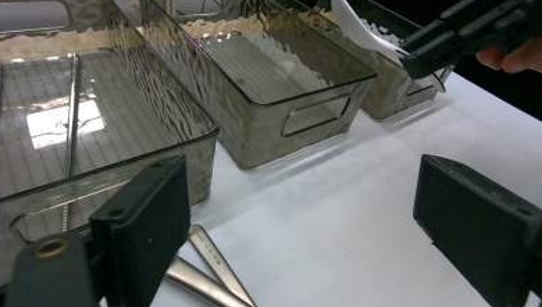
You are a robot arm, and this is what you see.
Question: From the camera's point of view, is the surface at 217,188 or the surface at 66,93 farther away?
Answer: the surface at 66,93

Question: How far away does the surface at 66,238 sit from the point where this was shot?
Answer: around 6.4 centimeters

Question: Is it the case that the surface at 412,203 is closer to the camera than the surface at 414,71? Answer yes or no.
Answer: no

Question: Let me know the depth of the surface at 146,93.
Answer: around 30.8 centimeters

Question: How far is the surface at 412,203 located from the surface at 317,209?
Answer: around 10.0 centimeters

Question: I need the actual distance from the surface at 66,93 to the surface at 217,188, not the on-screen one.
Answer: around 18.9 centimeters

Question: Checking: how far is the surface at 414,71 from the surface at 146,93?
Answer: around 25.2 centimeters

